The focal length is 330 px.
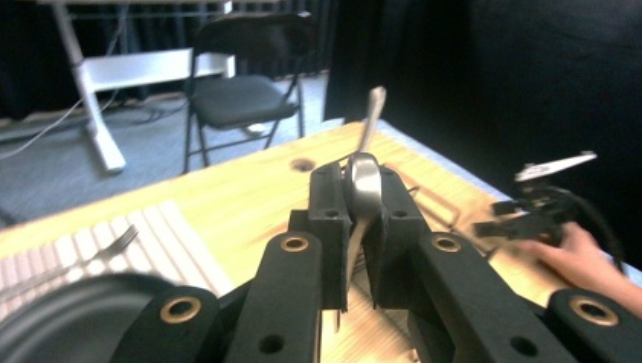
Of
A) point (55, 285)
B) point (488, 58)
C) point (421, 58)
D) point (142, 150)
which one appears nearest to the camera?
point (55, 285)

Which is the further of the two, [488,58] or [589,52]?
[488,58]

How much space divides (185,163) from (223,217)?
107.3 centimetres

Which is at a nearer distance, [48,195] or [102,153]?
[48,195]

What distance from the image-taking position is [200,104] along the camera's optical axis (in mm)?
1188

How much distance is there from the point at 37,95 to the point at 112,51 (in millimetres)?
486

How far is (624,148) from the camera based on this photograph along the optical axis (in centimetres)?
108.4

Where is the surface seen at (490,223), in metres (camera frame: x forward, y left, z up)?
(0.515, -0.264, -0.066)

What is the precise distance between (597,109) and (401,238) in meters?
1.395

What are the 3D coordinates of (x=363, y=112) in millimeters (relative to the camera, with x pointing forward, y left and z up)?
(1686, -216, 352)

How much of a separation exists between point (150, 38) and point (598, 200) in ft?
7.379

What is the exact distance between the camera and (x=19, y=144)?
163.9 centimetres

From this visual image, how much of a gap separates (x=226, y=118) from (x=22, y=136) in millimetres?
1313

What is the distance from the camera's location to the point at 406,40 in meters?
1.565

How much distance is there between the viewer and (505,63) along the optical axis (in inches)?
50.01

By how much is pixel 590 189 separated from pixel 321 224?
1.473m

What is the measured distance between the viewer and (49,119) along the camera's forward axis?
1862mm

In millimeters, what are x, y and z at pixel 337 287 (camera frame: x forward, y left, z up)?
(83, -4, -27)

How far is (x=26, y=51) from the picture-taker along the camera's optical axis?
169.6 centimetres

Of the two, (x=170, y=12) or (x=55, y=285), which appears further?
(x=170, y=12)

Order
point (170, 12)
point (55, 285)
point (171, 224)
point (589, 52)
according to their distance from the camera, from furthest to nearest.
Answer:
point (170, 12) > point (589, 52) > point (171, 224) > point (55, 285)

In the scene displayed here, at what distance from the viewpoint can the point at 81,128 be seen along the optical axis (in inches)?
71.23

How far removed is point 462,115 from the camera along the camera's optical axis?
4.829 ft
